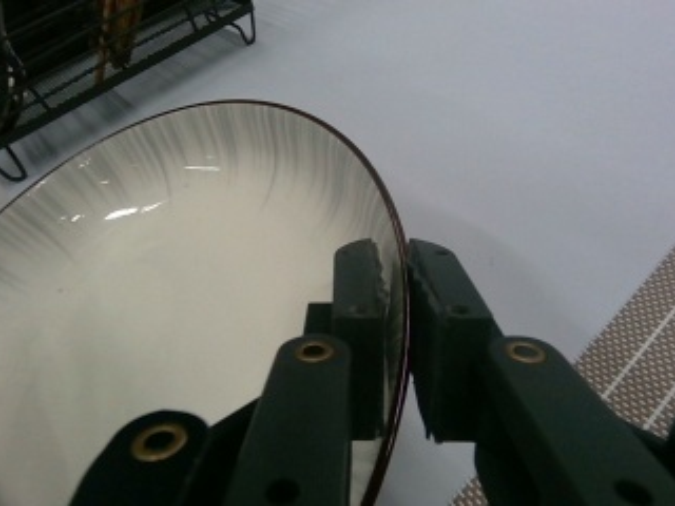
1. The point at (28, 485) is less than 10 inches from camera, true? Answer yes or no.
Yes.
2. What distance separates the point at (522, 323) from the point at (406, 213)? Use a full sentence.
The point at (522, 323) and the point at (406, 213) sit about 2.8 inches from each other.
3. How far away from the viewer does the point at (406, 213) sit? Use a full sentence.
The z-distance from the camera to the point at (406, 213) is 8.0 inches.
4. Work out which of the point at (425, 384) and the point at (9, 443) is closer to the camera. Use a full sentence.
Of the two, the point at (425, 384) and the point at (9, 443), the one nearest the camera is the point at (425, 384).
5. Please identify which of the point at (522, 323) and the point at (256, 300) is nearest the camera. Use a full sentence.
Weighing the point at (522, 323) against the point at (256, 300) for camera distance, the nearer is the point at (522, 323).
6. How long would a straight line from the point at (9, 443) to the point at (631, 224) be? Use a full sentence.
The real-world distance between the point at (9, 443) and the point at (631, 224) is approximately 9.8 inches.
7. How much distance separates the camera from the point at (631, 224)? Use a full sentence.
The point at (631, 224) is at a depth of 6.8 inches.
